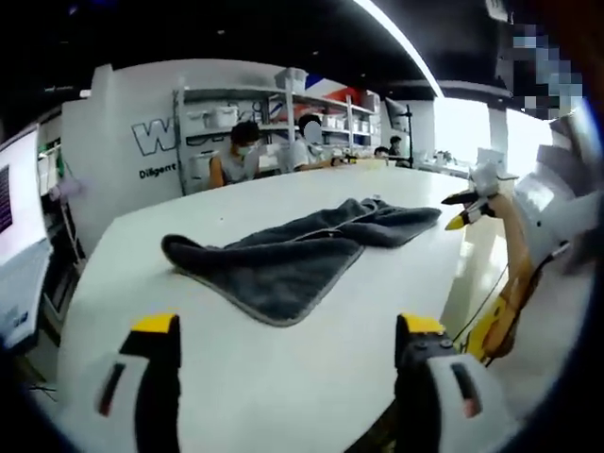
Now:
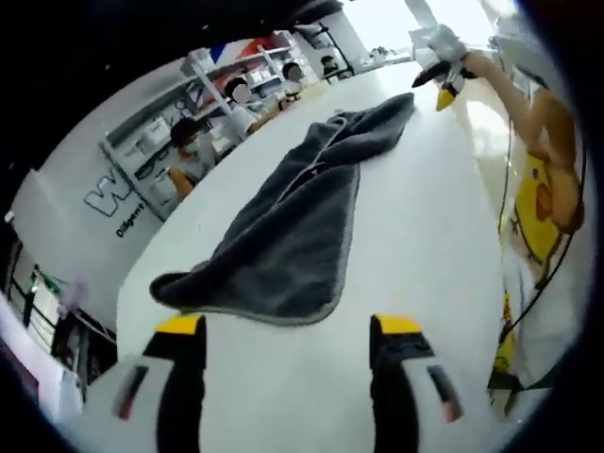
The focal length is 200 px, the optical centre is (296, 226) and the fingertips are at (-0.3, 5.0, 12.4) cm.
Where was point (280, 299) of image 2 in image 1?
[263, 300]
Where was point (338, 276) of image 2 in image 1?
[307, 307]
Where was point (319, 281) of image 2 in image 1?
[295, 303]
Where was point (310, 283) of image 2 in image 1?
[289, 301]
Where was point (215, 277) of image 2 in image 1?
[222, 263]
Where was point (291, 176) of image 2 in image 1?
[313, 228]
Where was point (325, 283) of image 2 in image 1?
[297, 306]
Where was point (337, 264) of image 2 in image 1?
[311, 299]
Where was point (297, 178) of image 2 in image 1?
[316, 232]
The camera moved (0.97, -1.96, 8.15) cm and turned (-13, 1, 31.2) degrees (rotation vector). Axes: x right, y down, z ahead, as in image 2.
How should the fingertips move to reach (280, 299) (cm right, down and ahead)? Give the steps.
Same point in image 1: (263, 300)
Lens distortion: too large to triangulate
Depth ≈ 18.9 cm
Right of the camera ≈ -1.6 cm
Down from the camera ≈ 7.3 cm
From the fingertips = (right, down, depth) − fingertips = (-1.6, 7.3, 18.9) − (-0.3, 5.0, 12.4) = (-1.3, 2.3, 6.5) cm
Between the fingers? no
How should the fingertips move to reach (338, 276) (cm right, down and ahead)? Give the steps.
Same point in image 1: (307, 307)
Lens distortion: small
With the camera's turn undone = (307, 307) rotated by (13, -1, -31.2) degrees = (330, 245)
Disparity in y = 245 − 276 = -31 px
Pixels from centre = 245 − 226 = 19 px
Depth = (focal length × move down − pixels from centre × move ahead) ÷ disparity = (200 × (-1.96) − 19 × 8.15) ÷ (-31) = (-392 − 154.85) ÷ (-31) = -546.85 ÷ (-31) = 17.6 cm
Right of the camera ≈ 3.8 cm
Down from the camera ≈ 4.6 cm
From the fingertips = (right, down, depth) − fingertips = (3.8, 4.6, 17.6) − (-0.3, 5.0, 12.4) = (4.1, -0.4, 5.2) cm
Between the fingers? no
